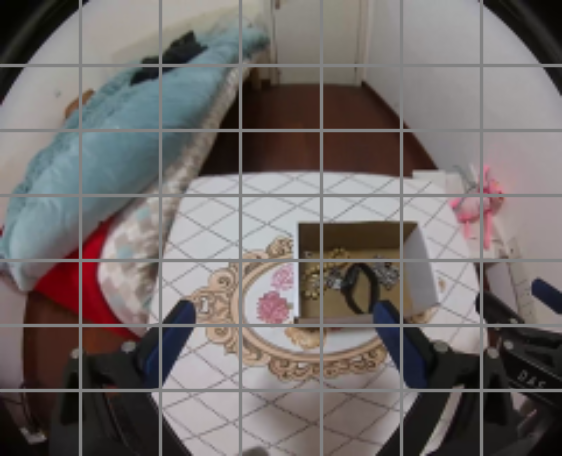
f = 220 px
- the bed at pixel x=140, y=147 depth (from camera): 33 centimetres
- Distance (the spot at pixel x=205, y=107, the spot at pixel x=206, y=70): 28 centimetres
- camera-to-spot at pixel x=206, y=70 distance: 59 centimetres
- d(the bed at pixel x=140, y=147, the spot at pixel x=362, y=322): 48 centimetres
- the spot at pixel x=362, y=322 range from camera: 25 centimetres
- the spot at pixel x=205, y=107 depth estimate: 49 centimetres
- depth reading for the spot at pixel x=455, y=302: 26 centimetres
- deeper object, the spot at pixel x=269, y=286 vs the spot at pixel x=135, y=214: The spot at pixel x=135, y=214
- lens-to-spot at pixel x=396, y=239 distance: 29 centimetres
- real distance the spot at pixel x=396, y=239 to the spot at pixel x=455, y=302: 16 centimetres
